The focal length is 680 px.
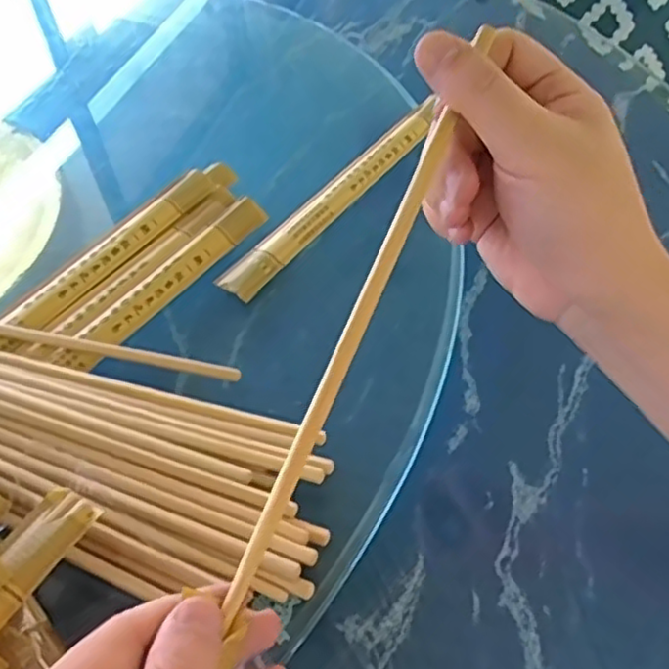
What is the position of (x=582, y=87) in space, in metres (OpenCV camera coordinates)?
(0.100, -0.100, 0.275)

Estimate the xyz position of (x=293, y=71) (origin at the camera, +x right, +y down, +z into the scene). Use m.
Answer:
(-0.038, -0.246, 0.637)

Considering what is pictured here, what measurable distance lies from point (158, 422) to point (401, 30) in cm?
55.1

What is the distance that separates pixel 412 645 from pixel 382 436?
0.375 feet

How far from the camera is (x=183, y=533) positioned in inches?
12.62

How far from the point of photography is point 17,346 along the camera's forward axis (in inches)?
16.10

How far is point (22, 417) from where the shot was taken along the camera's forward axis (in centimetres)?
35.9

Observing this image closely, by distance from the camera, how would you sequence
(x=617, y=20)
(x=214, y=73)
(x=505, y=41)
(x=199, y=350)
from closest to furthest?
1. (x=505, y=41)
2. (x=199, y=350)
3. (x=214, y=73)
4. (x=617, y=20)

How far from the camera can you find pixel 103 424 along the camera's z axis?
1.182 ft

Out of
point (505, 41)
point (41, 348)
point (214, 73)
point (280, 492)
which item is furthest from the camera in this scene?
point (214, 73)

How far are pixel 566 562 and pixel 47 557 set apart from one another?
0.249 meters

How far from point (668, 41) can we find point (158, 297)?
1.034 meters

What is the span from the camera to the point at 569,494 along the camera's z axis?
1.222ft

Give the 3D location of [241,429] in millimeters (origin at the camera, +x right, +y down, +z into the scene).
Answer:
(-49, 50, 357)

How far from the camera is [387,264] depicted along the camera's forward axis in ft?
0.848

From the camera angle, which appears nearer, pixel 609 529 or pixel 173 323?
pixel 609 529

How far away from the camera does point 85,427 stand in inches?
14.11

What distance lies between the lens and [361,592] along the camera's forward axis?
344 mm

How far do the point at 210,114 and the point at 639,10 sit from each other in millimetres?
809

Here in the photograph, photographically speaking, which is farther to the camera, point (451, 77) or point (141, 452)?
point (141, 452)

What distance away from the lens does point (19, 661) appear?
0.278 m

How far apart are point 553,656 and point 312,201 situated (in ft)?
1.048

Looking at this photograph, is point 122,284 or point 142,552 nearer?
point 142,552
